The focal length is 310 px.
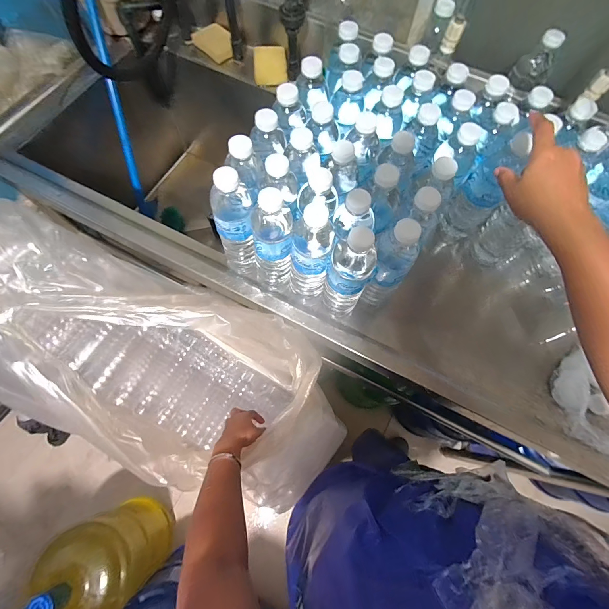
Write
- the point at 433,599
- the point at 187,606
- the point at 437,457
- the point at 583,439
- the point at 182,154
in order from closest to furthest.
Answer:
the point at 433,599 → the point at 187,606 → the point at 583,439 → the point at 182,154 → the point at 437,457

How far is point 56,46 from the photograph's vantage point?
2.327ft

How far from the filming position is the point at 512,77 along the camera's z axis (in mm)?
554

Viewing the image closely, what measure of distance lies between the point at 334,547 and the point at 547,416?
417 millimetres

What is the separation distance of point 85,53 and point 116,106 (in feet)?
0.768

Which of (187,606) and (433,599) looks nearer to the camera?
(433,599)

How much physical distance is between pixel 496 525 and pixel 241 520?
333 mm

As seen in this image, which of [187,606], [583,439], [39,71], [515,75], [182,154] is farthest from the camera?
[182,154]

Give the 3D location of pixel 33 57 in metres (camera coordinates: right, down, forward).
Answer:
(-0.622, -0.567, 0.710)

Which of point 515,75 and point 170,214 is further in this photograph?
point 170,214

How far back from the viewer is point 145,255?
585mm

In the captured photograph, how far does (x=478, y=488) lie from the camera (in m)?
0.344

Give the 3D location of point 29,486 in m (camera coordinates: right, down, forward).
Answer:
(-1.063, 0.701, 1.194)

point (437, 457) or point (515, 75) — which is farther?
point (437, 457)

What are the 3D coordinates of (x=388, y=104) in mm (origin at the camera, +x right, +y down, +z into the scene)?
(125, -299, 463)

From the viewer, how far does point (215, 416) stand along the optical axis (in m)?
0.769

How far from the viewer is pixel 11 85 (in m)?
0.714

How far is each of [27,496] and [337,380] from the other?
49.93 inches

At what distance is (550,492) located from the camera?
1.136m

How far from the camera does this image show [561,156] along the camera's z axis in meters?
0.336

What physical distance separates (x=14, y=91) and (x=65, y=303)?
65.3 cm

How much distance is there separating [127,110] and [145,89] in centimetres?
7.8

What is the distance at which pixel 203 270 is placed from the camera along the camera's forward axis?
0.564 metres
